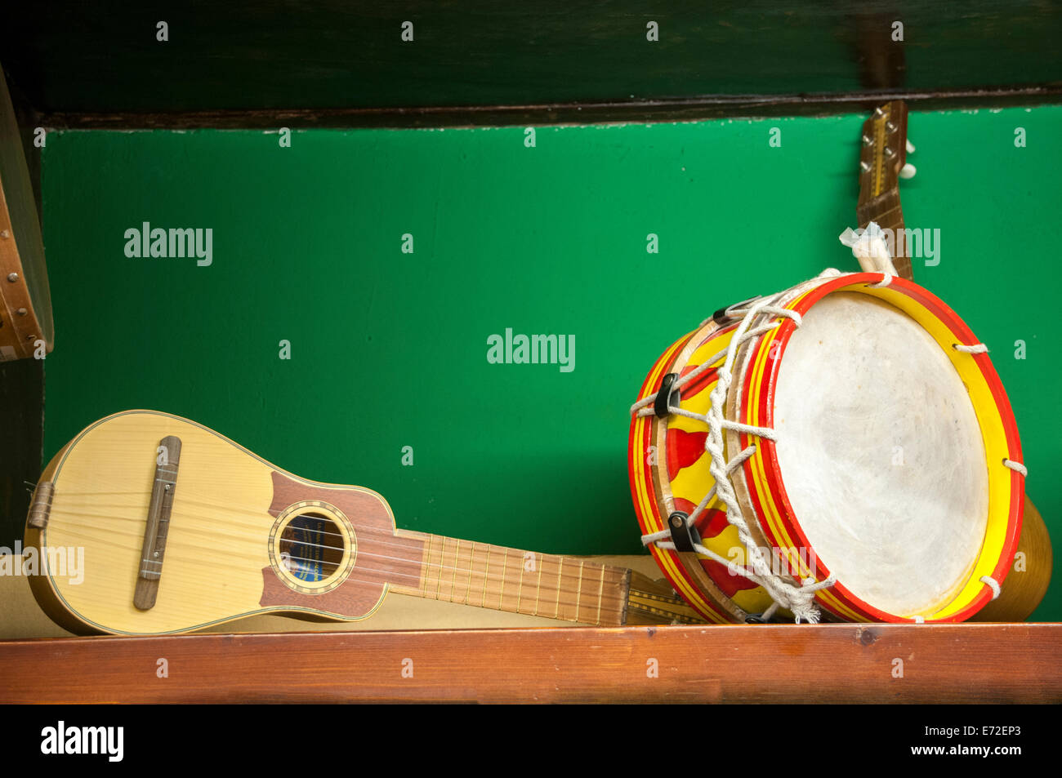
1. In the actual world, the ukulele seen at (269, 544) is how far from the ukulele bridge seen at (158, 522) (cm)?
My estimate is 8 centimetres.
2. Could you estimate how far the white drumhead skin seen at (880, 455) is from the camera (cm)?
That's 103 centimetres.
